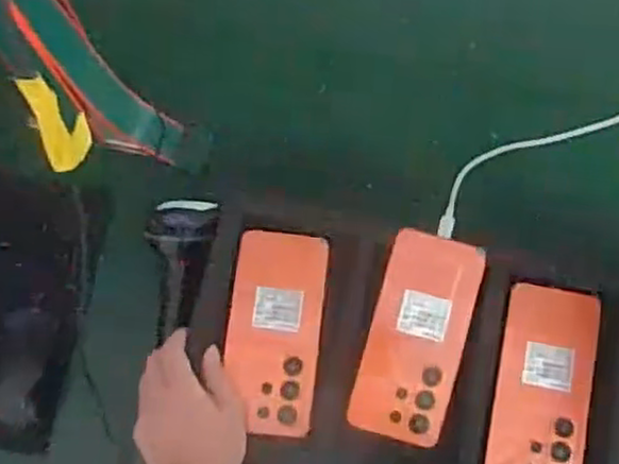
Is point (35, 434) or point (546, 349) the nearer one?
point (546, 349)

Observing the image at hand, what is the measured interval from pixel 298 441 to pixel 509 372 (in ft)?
0.605

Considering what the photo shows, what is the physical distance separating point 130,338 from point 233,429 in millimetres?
185

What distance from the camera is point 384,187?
631 mm

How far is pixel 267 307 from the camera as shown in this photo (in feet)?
2.073

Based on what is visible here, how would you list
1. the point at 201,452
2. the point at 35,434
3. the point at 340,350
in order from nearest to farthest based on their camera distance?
the point at 201,452 < the point at 340,350 < the point at 35,434

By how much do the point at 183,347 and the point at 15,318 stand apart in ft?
0.680

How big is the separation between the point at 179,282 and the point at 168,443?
15.2 cm

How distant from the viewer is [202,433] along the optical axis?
56.4 cm

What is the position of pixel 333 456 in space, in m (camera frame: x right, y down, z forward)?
(0.019, 0.181, 0.601)

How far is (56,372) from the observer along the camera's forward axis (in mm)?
708

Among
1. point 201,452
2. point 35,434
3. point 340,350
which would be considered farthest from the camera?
point 35,434

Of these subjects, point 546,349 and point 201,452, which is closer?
point 201,452

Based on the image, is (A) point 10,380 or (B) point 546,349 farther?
(A) point 10,380

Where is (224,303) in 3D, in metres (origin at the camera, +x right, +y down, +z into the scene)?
(-0.071, 0.060, 0.631)

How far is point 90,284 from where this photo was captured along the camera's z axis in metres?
0.719

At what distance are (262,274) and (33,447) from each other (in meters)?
0.277

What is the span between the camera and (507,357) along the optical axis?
0.620 m

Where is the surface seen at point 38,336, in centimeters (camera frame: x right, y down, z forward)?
(-25.5, 9.8, 70.9)

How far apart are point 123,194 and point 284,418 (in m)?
0.270

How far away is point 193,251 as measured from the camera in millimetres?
667

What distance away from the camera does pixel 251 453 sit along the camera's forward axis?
600 millimetres

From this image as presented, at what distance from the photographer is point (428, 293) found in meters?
0.618
